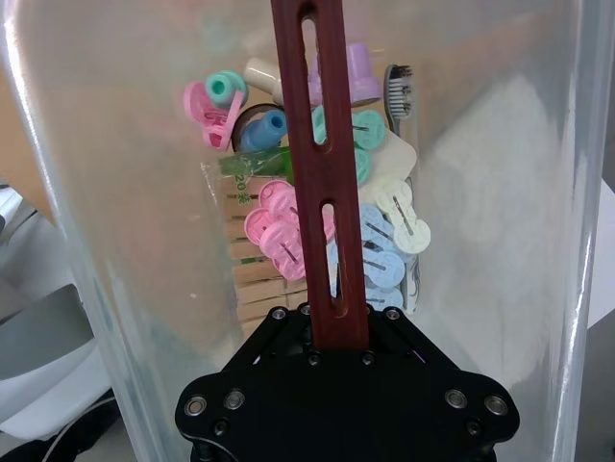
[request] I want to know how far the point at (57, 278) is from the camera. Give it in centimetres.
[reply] 63.2 cm
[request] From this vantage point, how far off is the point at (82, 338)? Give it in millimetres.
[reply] 497 mm
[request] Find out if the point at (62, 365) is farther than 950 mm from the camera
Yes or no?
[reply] no
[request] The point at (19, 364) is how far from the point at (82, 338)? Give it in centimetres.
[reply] 7.1 cm
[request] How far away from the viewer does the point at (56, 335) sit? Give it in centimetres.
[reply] 47.2 cm
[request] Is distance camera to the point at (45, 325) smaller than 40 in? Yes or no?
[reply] yes
